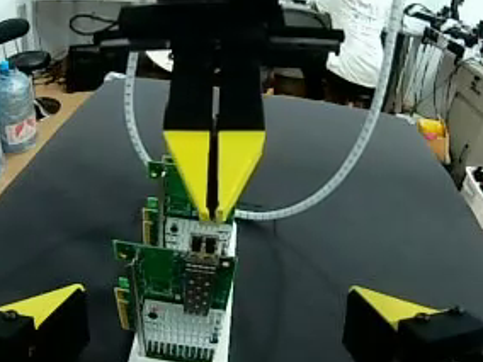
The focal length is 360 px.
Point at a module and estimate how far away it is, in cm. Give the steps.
Pixel: (174, 288)
Edges: (115, 250), (234, 269)
Span in the image = √((234 - 115)² + (269 - 250)²) = 121 px
True span ≈ 6.4 cm
Distance = focal length · true span / span in the image = 360 · 6.4 / 121 = 19.0 cm
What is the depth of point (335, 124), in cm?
66.7
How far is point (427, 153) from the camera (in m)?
0.614
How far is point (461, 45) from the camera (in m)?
1.715
